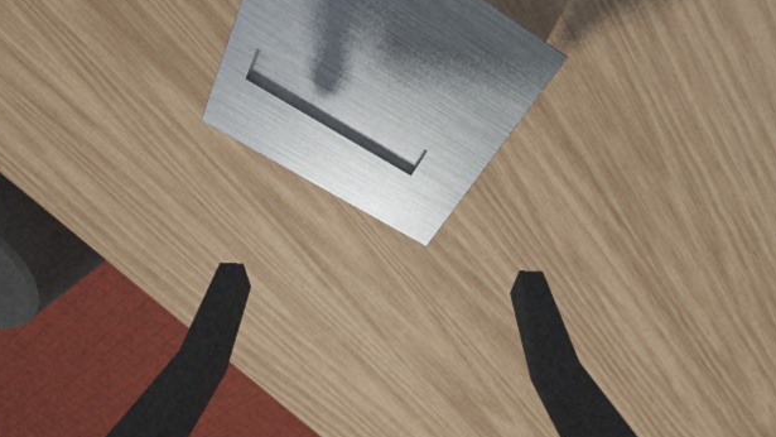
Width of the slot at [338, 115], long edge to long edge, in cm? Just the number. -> 1.3
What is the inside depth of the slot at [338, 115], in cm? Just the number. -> 0.5
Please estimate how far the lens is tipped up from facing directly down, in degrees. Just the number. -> 27
